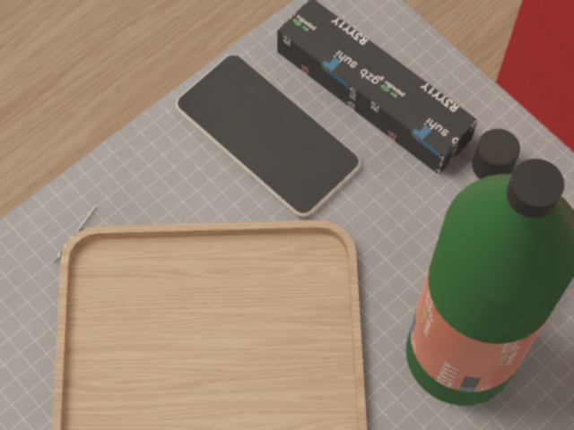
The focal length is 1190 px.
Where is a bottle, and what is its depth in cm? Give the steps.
Pixel: (491, 282)
Endpoints: (430, 261), (558, 301)
Span in pixels = sqrt((558 - 430)^2 + (301 - 261)^2) = 134 px
Physical span: about 8.6 cm
Depth = focal length * physical span / span in pixels = 1190 * 8.6 / 134 = 76.4 cm
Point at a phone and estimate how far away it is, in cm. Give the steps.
Pixel: (268, 135)
Endpoints: (202, 76), (335, 193)
Span in pixels = sqrt((335 - 202)^2 + (193 - 76)^2) = 177 px
Physical span: about 16.0 cm
Depth = focal length * physical span / span in pixels = 1190 * 16.0 / 177 = 107.6 cm
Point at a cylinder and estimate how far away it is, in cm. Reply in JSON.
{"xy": [495, 153], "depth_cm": 98.5}
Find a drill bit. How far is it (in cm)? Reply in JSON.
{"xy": [78, 229], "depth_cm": 99.2}
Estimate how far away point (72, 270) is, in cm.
97.7
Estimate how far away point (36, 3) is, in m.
2.039
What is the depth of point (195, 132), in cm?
103.4
